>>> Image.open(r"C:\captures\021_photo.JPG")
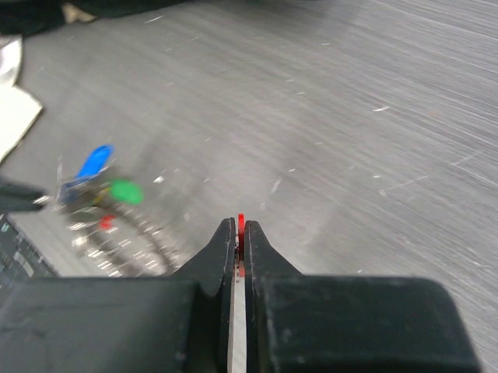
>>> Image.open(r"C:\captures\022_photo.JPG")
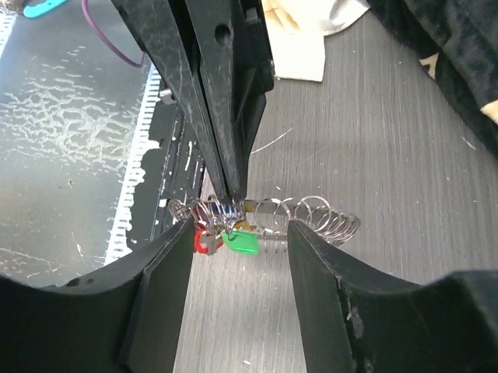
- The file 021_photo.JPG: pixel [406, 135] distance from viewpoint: 31cm
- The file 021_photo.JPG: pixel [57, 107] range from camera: 48cm
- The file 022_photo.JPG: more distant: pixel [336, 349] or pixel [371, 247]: pixel [371, 247]
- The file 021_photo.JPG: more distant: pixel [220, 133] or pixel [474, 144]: pixel [220, 133]
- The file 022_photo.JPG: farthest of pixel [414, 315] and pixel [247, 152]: pixel [247, 152]
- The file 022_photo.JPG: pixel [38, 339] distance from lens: 4cm
